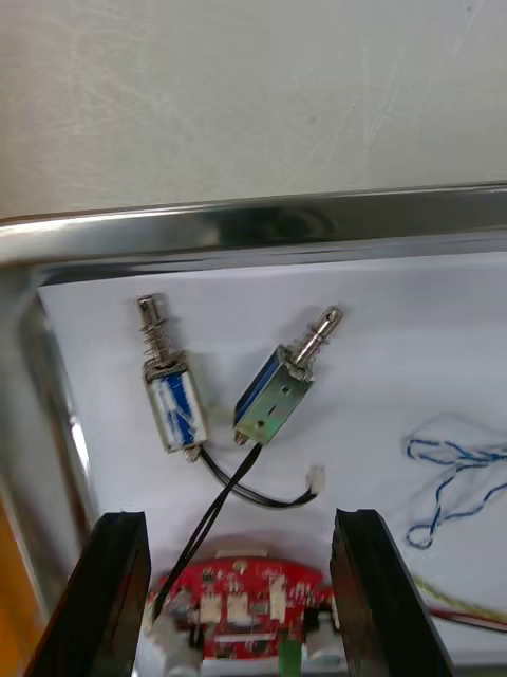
Operator: Measure the straight-line distance from the surface at x=167, y=208 to the surface at x=158, y=132. A rough figure will do.
Robot: 0.04 m
Operator: Can you tell how far the surface at x=158, y=132 is from the camera? A rough figure will do.
Robot: 0.12 m
Operator: If I'm looking through this camera, how far away is the surface at x=89, y=224? A rough figure will do.
Robot: 0.10 m
Operator: Please report the distance between the lens and the surface at x=85, y=341. A rough figure will do.
Robot: 0.14 m
